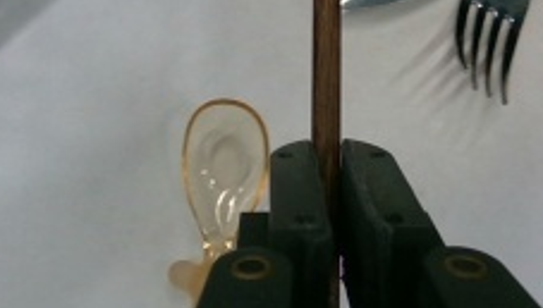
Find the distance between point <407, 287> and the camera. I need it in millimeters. 74 millimeters.
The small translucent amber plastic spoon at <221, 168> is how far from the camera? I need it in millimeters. It's about 171 millimeters away.
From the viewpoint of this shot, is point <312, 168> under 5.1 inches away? Yes
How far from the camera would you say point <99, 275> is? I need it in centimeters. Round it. Close to 17 centimeters.
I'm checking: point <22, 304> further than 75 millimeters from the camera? Yes
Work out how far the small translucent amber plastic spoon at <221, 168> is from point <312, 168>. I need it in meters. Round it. About 0.09 meters, straight-line.
